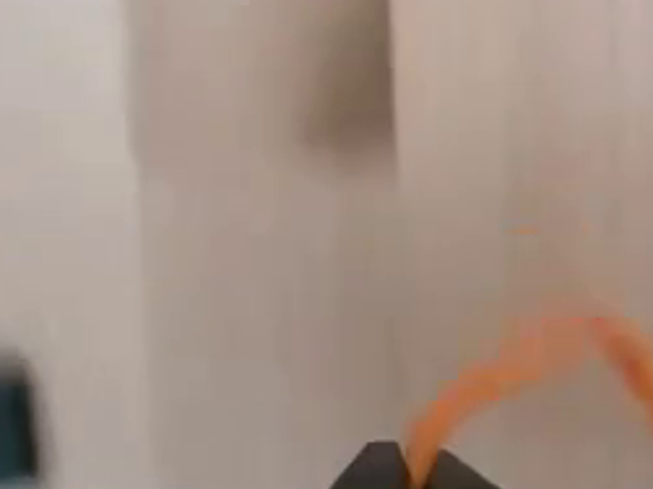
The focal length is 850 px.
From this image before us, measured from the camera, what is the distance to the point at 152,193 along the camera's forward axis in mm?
149

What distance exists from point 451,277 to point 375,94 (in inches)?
1.22

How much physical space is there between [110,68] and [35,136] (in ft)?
0.064

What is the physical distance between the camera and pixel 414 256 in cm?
13.5

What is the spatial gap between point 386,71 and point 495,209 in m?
0.027

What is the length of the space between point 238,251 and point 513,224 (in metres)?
0.046

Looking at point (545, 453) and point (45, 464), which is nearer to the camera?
point (545, 453)

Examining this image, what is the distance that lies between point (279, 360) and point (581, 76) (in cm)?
6.6

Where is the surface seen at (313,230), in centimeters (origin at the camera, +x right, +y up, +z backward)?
(-0.2, 0.2, -14.0)

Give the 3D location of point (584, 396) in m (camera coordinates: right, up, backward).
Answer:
(0.040, -0.023, -0.127)

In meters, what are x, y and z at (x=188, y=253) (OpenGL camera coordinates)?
(-0.024, -0.002, -0.147)

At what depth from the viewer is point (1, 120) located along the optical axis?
15.8 centimetres

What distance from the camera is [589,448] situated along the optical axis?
0.127 m

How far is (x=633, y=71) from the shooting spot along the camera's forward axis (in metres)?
0.123

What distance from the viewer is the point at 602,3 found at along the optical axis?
0.124 metres

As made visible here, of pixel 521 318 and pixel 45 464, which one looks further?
pixel 45 464

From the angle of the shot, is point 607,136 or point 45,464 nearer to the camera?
point 607,136

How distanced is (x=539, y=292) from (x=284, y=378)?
45 mm

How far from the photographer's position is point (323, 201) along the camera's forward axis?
0.139 meters

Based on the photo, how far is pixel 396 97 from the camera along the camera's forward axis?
0.441ft

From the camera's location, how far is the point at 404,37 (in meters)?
0.133
